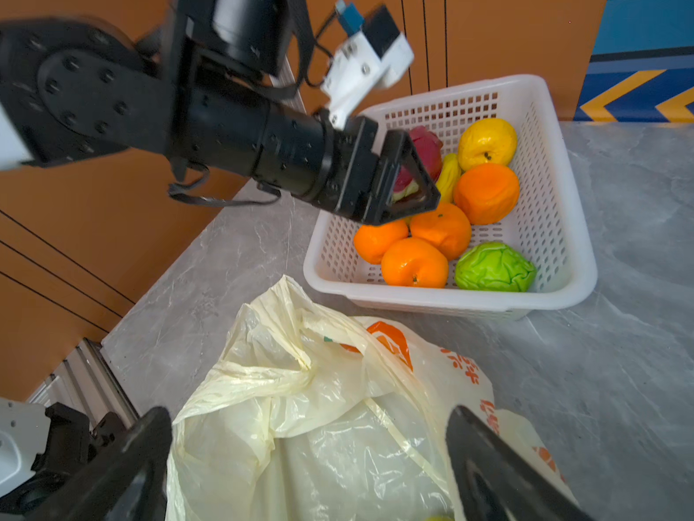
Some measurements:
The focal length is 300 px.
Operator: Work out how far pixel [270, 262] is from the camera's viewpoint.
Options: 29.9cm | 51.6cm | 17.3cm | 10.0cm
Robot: 51.6cm
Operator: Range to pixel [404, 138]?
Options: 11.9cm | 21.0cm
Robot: 21.0cm
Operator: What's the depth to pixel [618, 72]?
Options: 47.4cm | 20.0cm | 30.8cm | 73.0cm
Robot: 47.4cm
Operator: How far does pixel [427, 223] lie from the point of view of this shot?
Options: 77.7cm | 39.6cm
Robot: 39.6cm
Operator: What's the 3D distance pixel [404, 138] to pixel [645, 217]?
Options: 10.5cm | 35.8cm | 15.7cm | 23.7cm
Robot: 35.8cm
